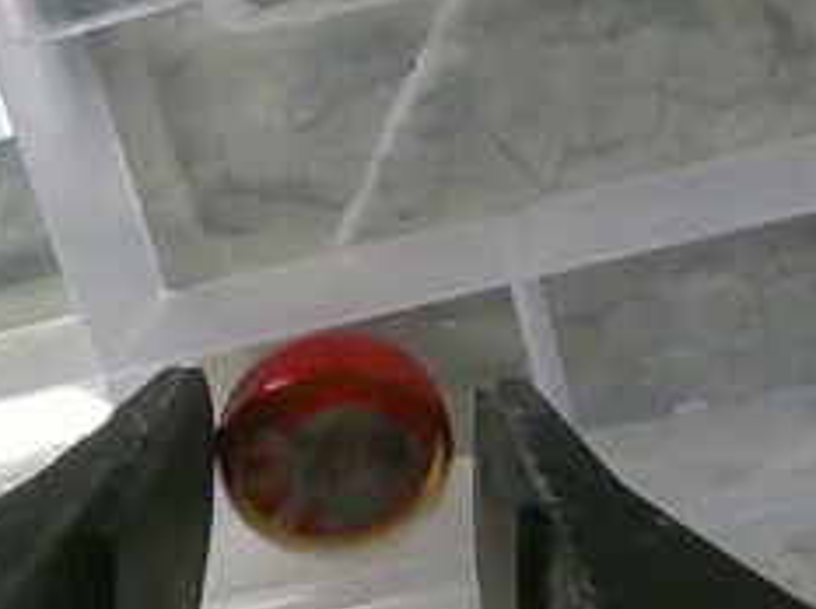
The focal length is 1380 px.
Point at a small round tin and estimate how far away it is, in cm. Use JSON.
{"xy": [337, 439], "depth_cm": 15.2}
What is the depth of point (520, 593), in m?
0.098
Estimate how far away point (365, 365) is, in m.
0.152
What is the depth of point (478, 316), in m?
0.170
